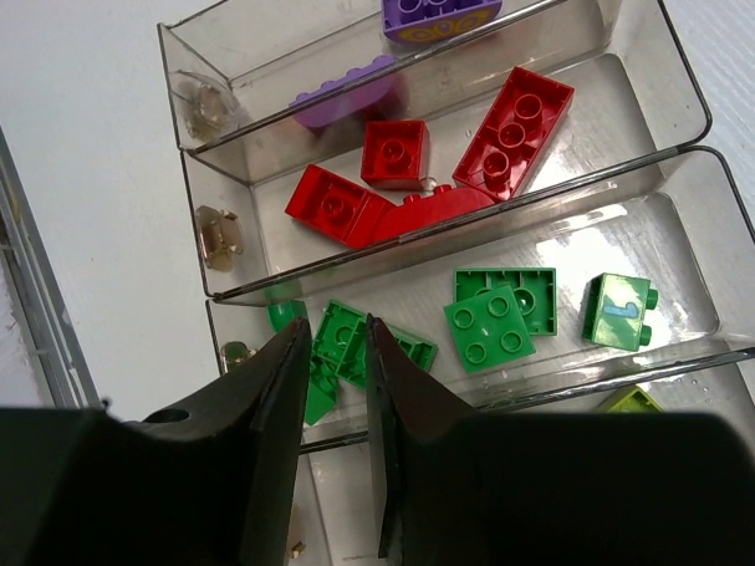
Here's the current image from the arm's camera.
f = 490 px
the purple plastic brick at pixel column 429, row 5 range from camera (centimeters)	26.9
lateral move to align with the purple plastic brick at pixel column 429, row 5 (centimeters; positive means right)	4.5
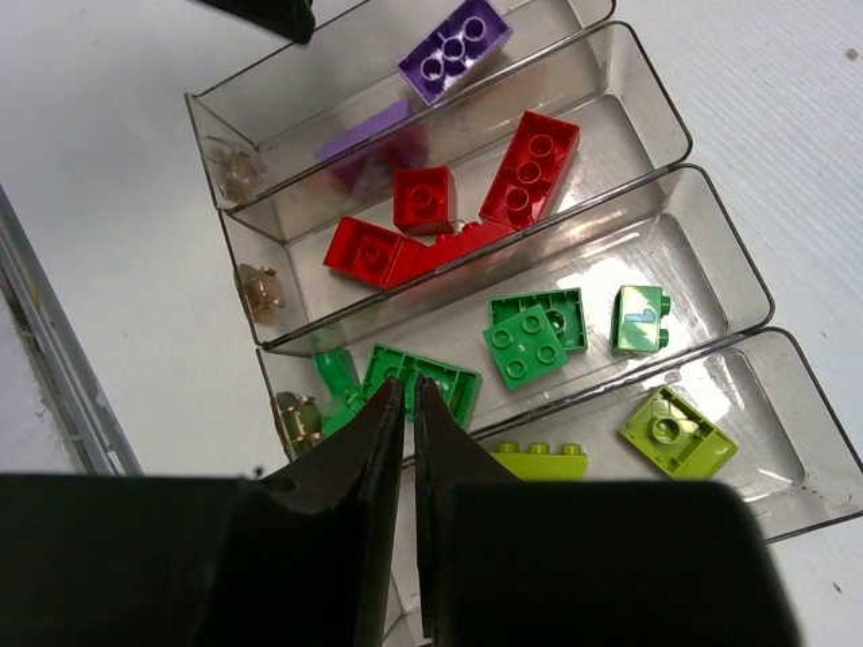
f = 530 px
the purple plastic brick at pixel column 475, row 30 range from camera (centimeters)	30.5
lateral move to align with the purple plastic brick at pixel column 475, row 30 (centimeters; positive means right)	3.0
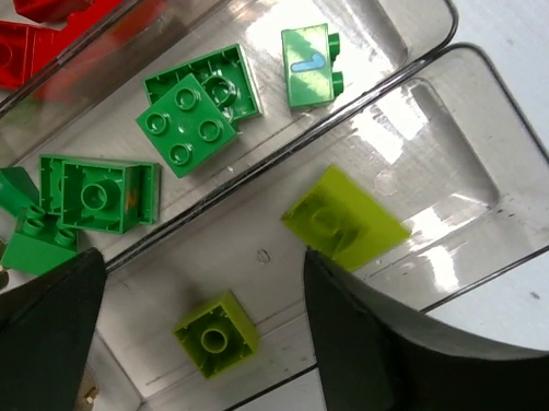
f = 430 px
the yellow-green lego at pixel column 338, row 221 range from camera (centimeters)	20.0
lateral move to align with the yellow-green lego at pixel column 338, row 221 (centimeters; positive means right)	6.1
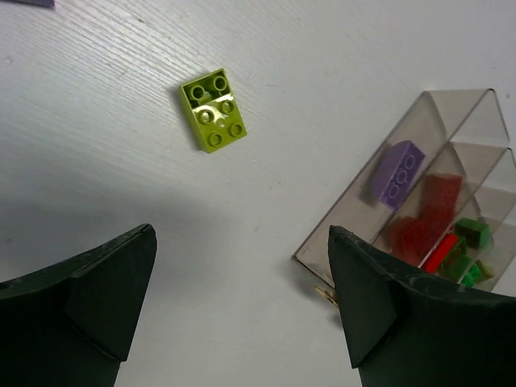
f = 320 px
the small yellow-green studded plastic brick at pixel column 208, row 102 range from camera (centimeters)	20.5
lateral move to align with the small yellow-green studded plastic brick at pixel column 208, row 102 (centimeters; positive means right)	-2.4
